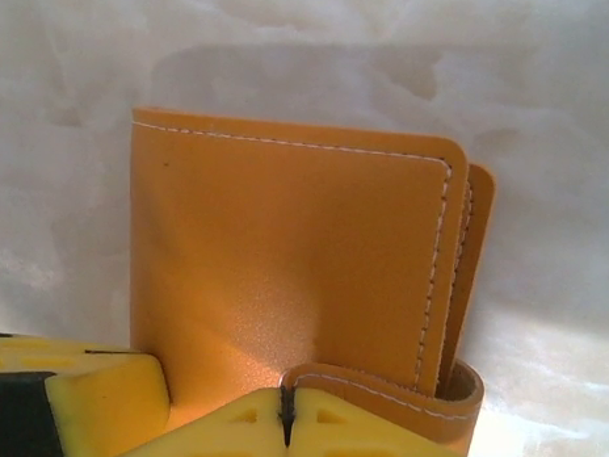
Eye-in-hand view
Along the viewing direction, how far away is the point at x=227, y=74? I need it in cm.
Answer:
I'd estimate 11.5 centimeters.
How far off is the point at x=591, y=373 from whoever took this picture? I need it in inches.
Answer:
4.3 inches, roughly.
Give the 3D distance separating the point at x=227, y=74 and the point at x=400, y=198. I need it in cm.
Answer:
They're about 5.2 centimeters apart.
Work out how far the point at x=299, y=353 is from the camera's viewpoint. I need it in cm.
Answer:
About 10.2 centimeters.
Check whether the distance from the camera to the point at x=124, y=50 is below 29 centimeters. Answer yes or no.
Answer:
yes
